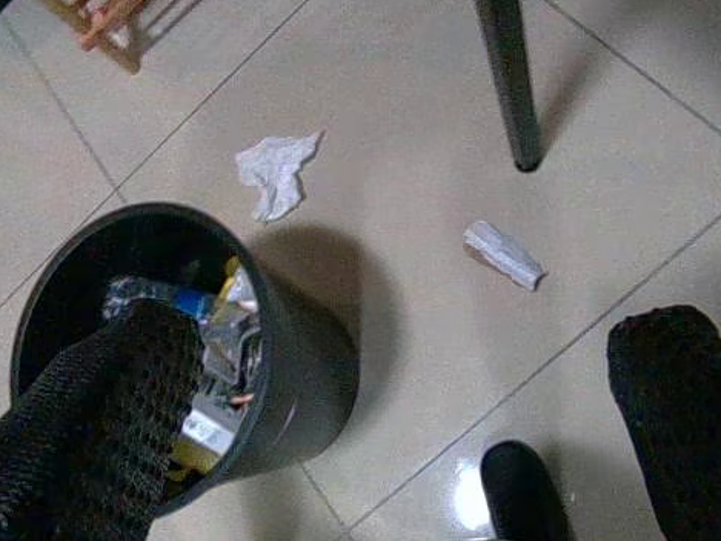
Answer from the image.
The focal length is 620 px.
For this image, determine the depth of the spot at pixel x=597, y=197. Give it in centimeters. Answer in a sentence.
The camera sees the spot at pixel x=597, y=197 at a depth of 63 centimeters.
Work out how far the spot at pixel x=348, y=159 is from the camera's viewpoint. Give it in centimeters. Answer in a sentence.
In camera coordinates, the spot at pixel x=348, y=159 has a depth of 74 centimeters.
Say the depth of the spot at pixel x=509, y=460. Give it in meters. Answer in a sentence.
Measured from the camera, the spot at pixel x=509, y=460 is 0.59 meters away.
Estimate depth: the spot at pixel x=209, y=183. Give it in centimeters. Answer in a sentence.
Seen from the camera, the spot at pixel x=209, y=183 lies at a depth of 81 centimeters.
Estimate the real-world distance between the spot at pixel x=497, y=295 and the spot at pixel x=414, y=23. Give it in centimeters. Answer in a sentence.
Between the spot at pixel x=497, y=295 and the spot at pixel x=414, y=23, the distance is 35 centimeters.
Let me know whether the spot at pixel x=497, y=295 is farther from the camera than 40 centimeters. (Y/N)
Y
